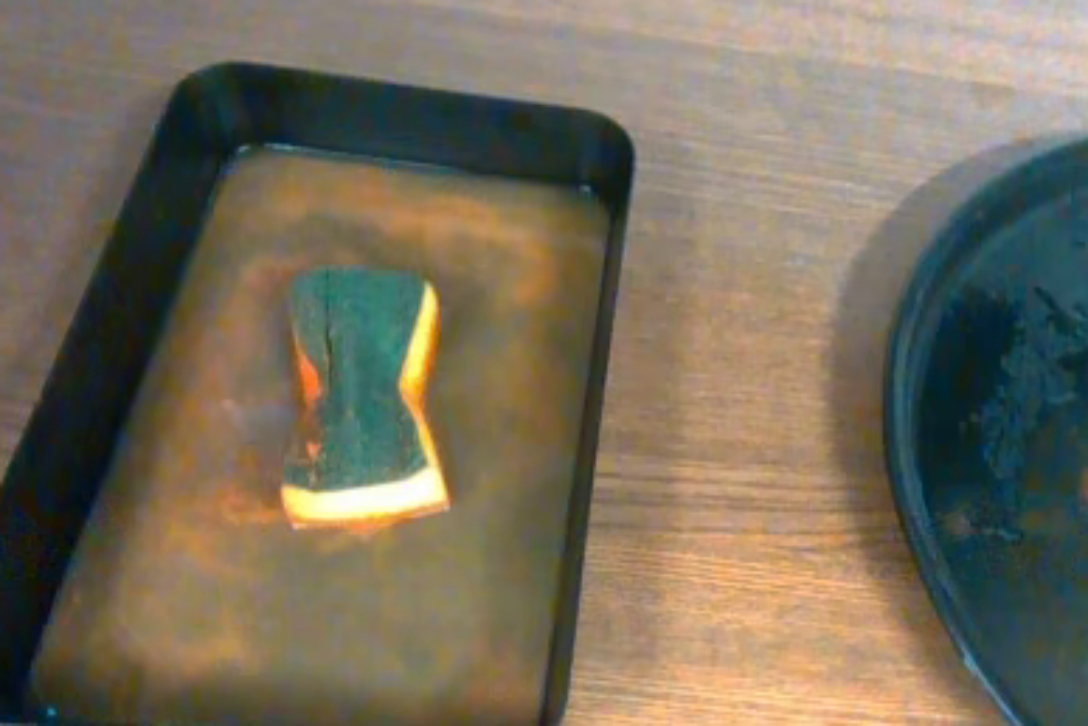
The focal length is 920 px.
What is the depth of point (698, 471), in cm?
36.0
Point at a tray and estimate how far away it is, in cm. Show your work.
Position in the image: (125, 628)
Edges: (47, 383), (593, 452)
Apparent span = √((593 - 47)² + (452 - 383)²) = 550 px
True span ≈ 18.7 cm
Depth = focal length × true span / apparent span = 920 × 18.7 / 550 = 31.3 cm
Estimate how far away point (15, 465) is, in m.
0.29
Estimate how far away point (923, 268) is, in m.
0.39
